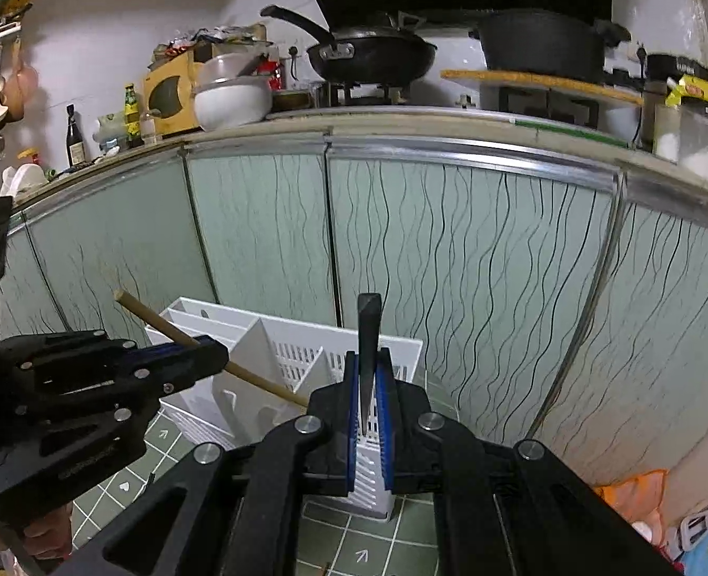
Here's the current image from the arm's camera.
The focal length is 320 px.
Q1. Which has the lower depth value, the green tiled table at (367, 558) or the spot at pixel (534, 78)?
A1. the green tiled table at (367, 558)

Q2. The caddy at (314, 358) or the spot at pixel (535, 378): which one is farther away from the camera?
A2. the spot at pixel (535, 378)

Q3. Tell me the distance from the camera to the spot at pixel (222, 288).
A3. 89.0 centimeters

